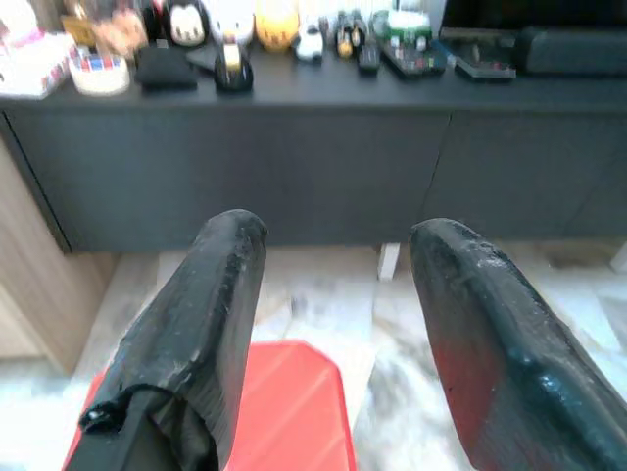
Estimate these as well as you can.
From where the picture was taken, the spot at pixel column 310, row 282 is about 1110 mm away.
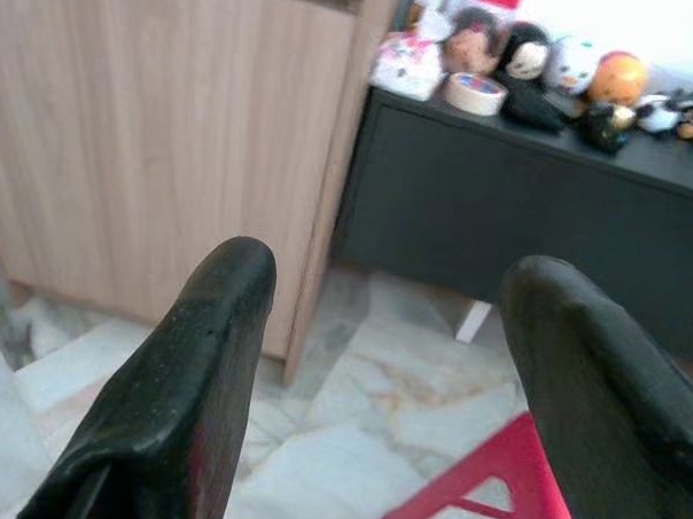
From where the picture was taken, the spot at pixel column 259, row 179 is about 633 mm away.
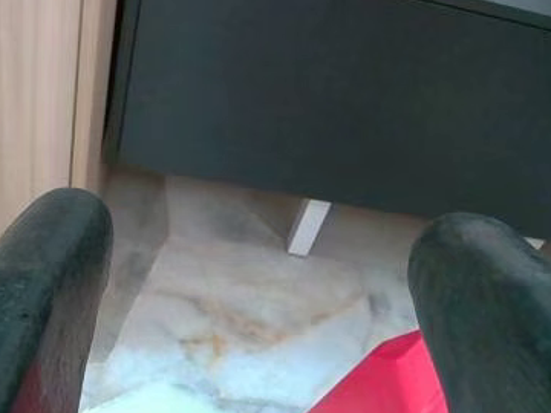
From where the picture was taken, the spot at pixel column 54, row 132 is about 611 mm away.
